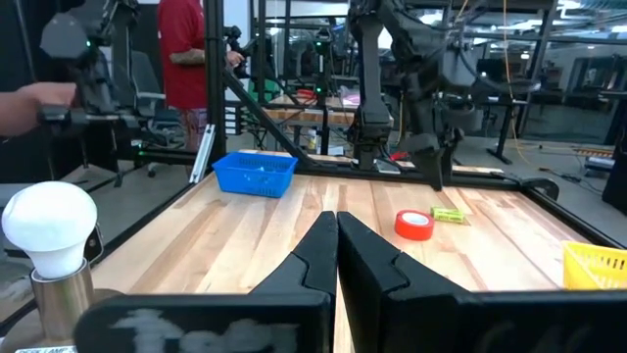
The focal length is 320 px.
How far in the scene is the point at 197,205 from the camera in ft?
1.907

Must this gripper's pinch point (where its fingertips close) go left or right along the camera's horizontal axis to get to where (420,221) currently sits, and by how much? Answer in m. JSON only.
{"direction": "right", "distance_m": 0.162}

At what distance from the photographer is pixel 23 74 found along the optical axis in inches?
88.76

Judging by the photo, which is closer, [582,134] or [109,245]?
[109,245]

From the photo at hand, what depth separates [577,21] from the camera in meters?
3.489

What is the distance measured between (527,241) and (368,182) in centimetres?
32.8

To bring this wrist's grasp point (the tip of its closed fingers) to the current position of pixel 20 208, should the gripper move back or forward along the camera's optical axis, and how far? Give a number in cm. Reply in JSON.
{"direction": "forward", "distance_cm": 11.7}

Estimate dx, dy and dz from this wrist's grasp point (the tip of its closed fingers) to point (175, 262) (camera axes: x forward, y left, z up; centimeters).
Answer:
(30.3, 18.9, -9.3)

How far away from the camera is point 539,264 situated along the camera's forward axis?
452 mm

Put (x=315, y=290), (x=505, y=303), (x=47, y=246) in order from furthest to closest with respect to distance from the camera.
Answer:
(x=47, y=246) → (x=315, y=290) → (x=505, y=303)

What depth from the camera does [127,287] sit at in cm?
36.0

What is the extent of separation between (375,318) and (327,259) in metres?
0.016

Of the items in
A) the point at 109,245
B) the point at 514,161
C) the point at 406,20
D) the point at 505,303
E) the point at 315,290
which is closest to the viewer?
the point at 505,303

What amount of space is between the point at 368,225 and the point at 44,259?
1.404 ft

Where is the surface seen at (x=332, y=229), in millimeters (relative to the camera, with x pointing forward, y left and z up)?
(88, -5, -15)

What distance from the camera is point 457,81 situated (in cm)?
47.0

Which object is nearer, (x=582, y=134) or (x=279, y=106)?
(x=279, y=106)

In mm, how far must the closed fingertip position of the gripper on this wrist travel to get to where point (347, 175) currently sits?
655

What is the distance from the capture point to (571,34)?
3526 mm

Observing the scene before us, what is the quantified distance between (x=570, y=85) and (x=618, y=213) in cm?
171.6

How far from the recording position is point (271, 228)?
512 mm

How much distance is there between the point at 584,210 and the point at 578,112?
1669 mm

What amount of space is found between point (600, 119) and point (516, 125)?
0.885 m

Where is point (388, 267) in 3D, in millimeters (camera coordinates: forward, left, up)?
(68, -16, -19)

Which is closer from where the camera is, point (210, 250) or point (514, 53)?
point (210, 250)

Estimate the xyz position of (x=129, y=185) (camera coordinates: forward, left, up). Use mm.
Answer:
(2935, 1700, -87)

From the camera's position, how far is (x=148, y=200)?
2661 millimetres
